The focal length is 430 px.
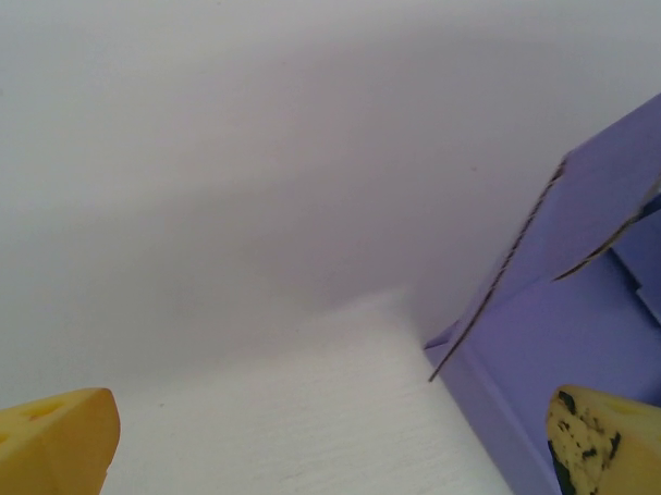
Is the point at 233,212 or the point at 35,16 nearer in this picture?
the point at 233,212

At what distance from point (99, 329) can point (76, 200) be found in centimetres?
6.9

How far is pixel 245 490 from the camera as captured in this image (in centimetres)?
18.7

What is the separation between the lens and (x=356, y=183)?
243mm

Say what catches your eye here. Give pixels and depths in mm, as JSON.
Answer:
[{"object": "box", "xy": [575, 337], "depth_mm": 232}]

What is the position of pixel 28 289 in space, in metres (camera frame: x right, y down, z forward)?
(-0.144, 0.020, 0.200)

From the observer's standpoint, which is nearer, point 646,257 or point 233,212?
point 233,212

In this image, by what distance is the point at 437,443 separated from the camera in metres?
0.205

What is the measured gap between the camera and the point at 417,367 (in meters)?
0.215

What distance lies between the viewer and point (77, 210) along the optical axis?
216mm

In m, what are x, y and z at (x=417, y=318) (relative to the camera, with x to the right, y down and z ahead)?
(0.046, 0.037, 0.223)

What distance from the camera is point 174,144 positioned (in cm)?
23.5

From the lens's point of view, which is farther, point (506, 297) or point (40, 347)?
point (506, 297)

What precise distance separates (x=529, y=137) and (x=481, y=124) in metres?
0.032

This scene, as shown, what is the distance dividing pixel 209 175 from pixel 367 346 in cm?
12.4

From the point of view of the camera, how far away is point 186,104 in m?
0.244

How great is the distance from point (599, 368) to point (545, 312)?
40 mm

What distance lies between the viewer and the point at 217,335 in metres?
0.206
